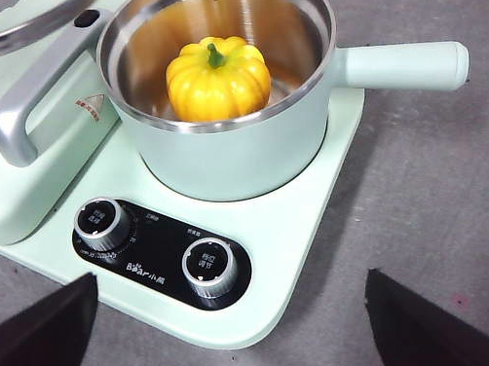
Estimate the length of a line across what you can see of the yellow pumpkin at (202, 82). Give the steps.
True span: about 7.6 cm
Edges: (167, 91), (267, 66)
Span in pixels = sqrt((267 - 167)^2 + (91 - 66)^2) = 103 px
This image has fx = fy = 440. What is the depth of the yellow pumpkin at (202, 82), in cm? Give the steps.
Depth = focal length * true span / span in pixels = 440 * 7.6 / 103 = 32.5 cm
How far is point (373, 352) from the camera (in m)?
0.30
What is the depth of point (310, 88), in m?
0.26
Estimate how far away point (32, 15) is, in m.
0.42
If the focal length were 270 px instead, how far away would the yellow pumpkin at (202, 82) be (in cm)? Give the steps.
Depth = focal length * true span / span in pixels = 270 * 7.6 / 103 = 19.9 cm
